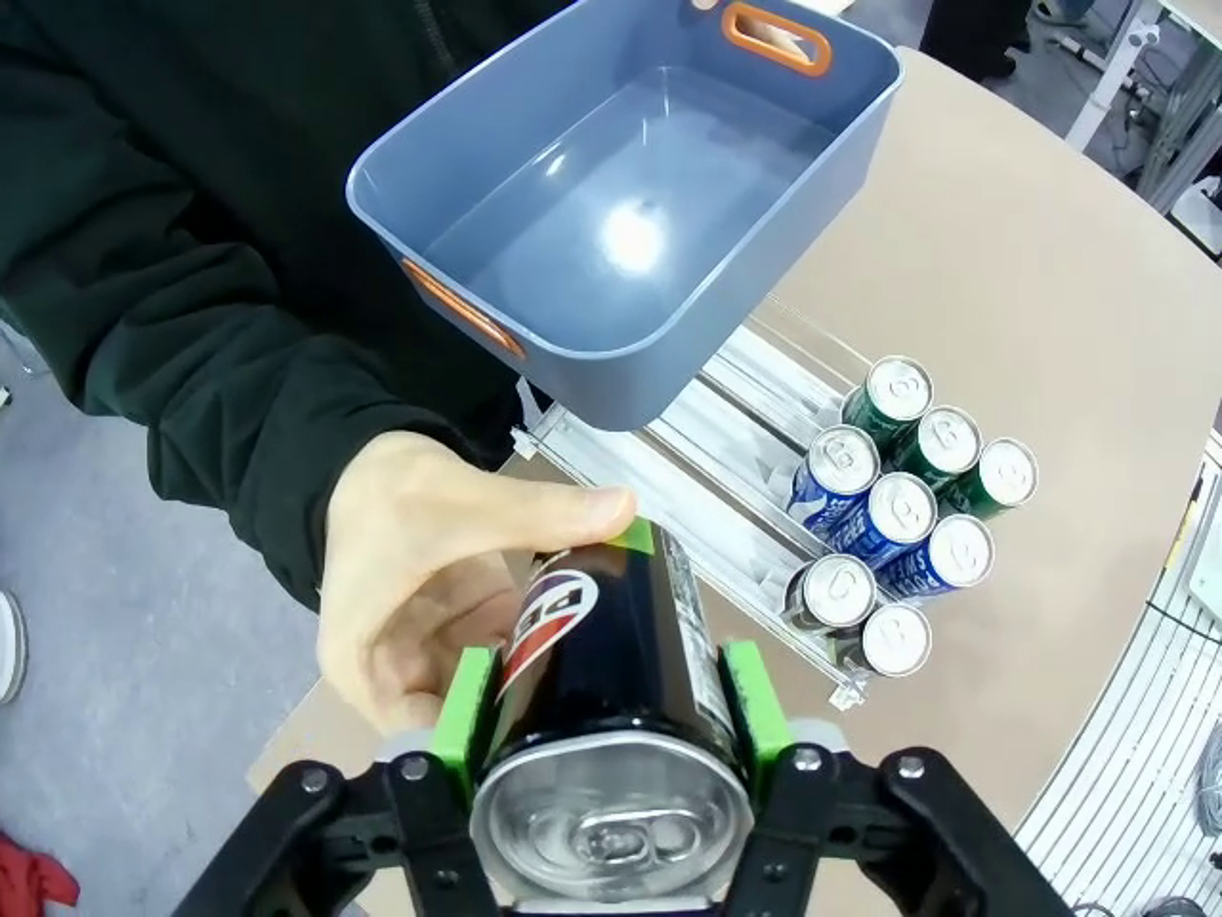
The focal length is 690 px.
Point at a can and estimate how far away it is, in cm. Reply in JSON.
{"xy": [613, 782], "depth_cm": 10.2}
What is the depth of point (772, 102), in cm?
41.5
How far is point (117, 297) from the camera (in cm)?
31.1
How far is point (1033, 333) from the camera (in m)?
0.628
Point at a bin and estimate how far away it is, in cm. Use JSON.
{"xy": [600, 199], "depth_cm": 40.7}
